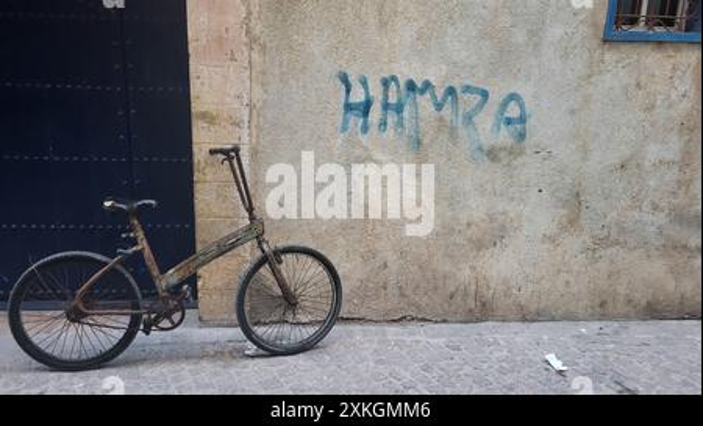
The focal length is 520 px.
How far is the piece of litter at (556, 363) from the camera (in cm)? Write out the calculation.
Edge pixels: (546, 354), (564, 371)
Physical size ≈ 17.2 cm
Size in pixels = √((564 - 546)² + (371 - 354)²) = 25 px
Depth = focal length × physical size / size in pixels = 520 × 17.2 / 25 = 357.8 cm
